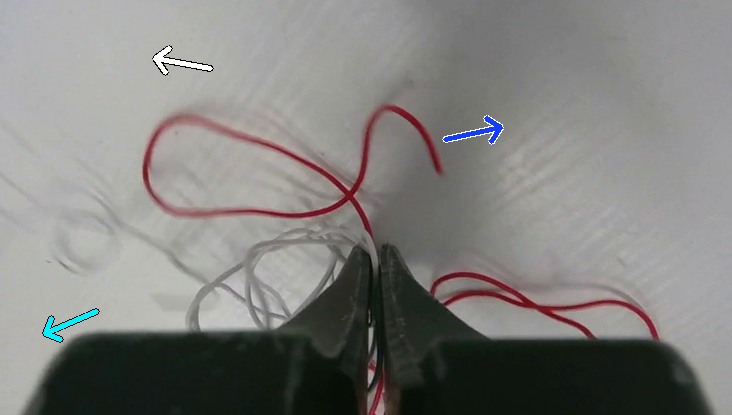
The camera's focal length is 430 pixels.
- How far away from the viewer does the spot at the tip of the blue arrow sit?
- approximately 123 millimetres
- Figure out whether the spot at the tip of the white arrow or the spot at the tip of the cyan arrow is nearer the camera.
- the spot at the tip of the white arrow
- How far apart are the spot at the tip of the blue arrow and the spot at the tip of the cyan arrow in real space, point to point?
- approximately 217 millimetres
